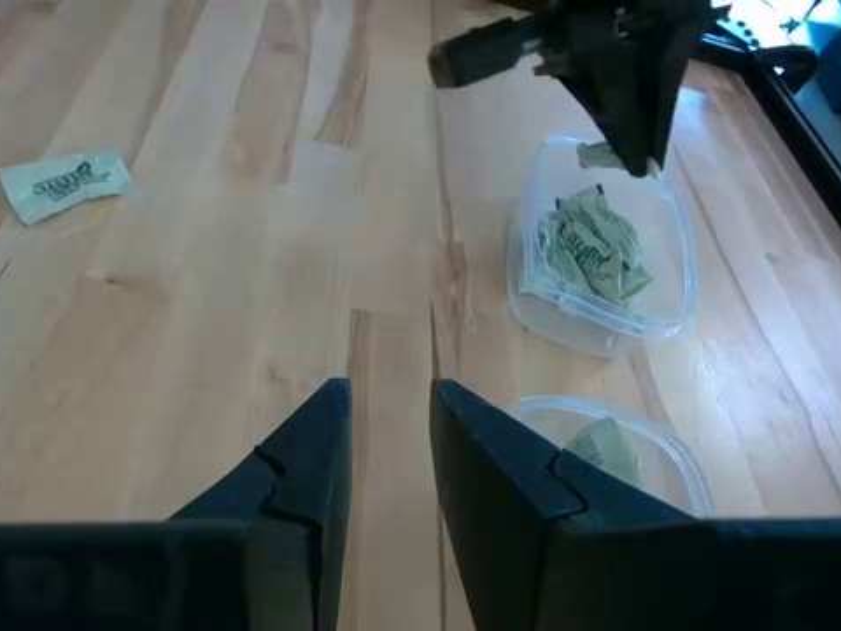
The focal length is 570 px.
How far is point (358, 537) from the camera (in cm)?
22.8
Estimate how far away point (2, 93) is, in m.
0.325
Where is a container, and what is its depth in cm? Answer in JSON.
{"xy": [556, 418], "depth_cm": 22.4}
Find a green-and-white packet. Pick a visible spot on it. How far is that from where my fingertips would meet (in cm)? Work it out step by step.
Where the fingertips would meet: at (403, 408), depth ≈ 10.9 cm
Green-and-white packet: at (49, 184), depth ≈ 29.0 cm
Forward = object depth − fingertip depth = 29.0 − 10.9 = 18.1 cm
Right of the fingertips ≈ -16.3 cm
Down from the fingertips ≈ -8.3 cm
Total distance = √(forward² + right² + down²) = √(18.1² + (-16.3)² + (-8.3)²) = 25.7 cm
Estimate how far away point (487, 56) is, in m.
0.249
